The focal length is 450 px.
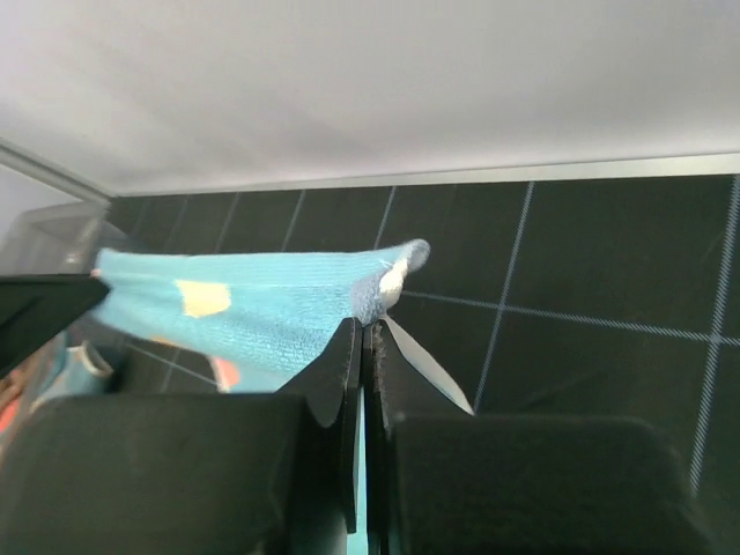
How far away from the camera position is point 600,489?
0.03 metres

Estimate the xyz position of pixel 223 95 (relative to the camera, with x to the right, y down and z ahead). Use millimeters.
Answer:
(-112, -137, 340)

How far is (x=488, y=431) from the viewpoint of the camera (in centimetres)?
3.3

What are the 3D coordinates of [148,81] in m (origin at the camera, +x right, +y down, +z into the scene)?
(-0.176, -0.154, 0.353)

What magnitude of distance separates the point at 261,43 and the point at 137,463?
0.29m

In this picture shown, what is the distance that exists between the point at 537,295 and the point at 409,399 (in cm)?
19.8

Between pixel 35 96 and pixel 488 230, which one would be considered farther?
pixel 35 96

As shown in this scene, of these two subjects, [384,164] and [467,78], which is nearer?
[467,78]

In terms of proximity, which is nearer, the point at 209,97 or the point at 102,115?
the point at 209,97

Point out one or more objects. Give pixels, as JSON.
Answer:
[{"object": "towel", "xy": [243, 309]}]

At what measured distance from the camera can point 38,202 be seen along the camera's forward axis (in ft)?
2.20

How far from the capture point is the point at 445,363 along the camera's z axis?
27.8cm

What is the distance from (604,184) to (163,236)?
0.49 meters

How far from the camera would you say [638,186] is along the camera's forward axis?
24.6cm

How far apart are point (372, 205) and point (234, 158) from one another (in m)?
0.17

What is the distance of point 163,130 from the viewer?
1.415ft

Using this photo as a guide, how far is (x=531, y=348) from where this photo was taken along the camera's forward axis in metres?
0.25

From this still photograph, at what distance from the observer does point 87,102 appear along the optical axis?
42.4 cm
